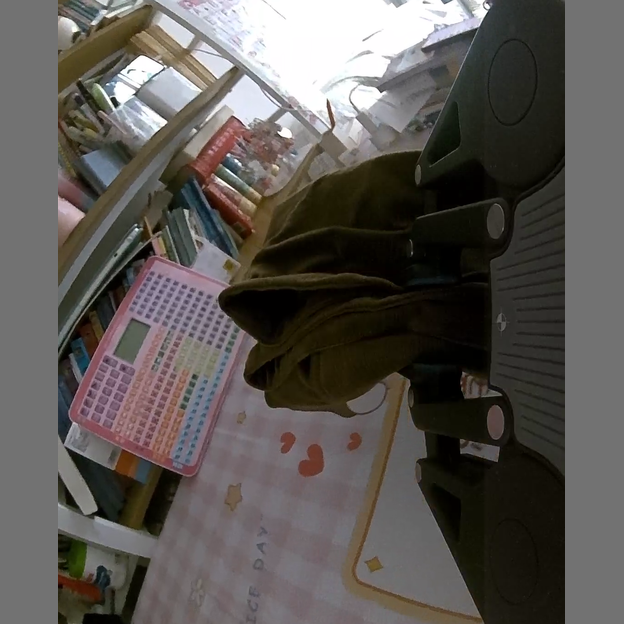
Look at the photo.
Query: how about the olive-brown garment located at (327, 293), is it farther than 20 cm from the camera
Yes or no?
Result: no
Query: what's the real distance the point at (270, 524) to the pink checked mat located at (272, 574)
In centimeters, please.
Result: approx. 5.4 cm
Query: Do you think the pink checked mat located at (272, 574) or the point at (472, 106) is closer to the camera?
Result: the point at (472, 106)
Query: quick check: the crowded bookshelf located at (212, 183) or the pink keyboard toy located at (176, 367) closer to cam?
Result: the pink keyboard toy
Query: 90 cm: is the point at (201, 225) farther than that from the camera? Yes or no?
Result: no
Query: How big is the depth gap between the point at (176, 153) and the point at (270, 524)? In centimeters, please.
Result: approx. 34.1 cm
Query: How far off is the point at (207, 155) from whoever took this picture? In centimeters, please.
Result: approx. 67.5 cm
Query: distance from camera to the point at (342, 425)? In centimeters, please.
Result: approx. 30.4 cm
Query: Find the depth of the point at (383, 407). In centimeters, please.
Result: approx. 28.3 cm
